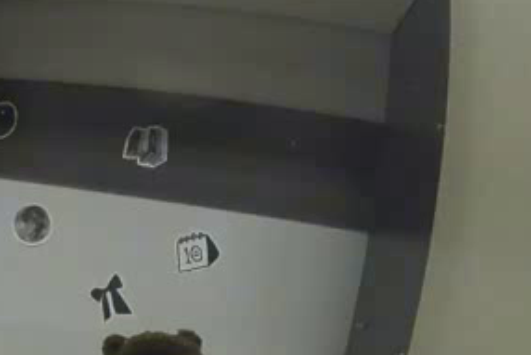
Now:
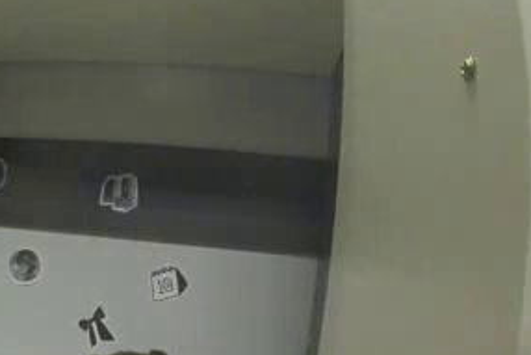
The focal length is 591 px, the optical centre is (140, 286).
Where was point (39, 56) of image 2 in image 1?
out of view
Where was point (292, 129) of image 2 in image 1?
[344, 87]
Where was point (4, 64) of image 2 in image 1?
[22, 0]
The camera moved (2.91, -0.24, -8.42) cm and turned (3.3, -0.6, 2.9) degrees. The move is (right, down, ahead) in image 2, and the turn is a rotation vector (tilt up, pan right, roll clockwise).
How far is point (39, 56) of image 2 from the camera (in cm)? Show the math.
Same point in image 1: out of view, so can't triangulate
Depth by eye ≈ 66.3 cm
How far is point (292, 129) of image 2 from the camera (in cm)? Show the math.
Same point in image 1: (344, 87)
Lens distortion: too large to triangulate
Depth by eye ≈ 63.3 cm
